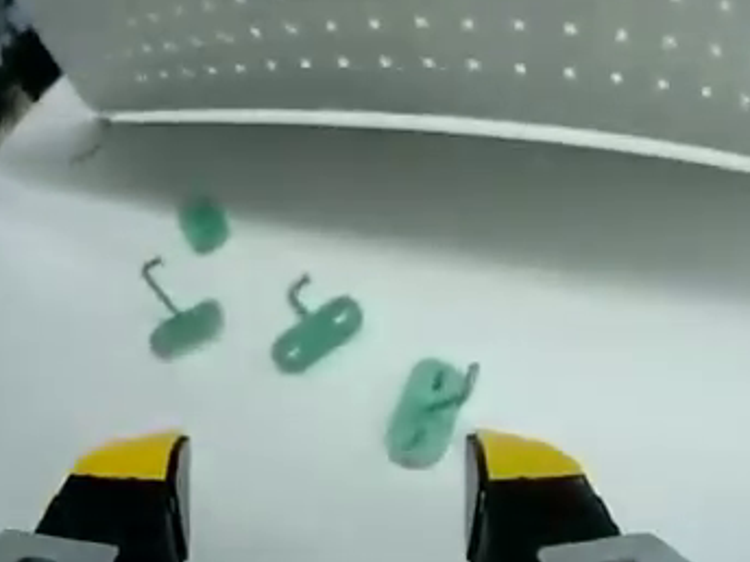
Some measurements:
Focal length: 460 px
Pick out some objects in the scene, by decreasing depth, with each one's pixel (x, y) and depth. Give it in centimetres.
- small green plastic piece: [203, 223]; 27.7 cm
- small green plastic piece: [195, 327]; 23.2 cm
- small green plastic piece: [317, 334]; 20.0 cm
- small green plastic piece: [421, 428]; 17.1 cm

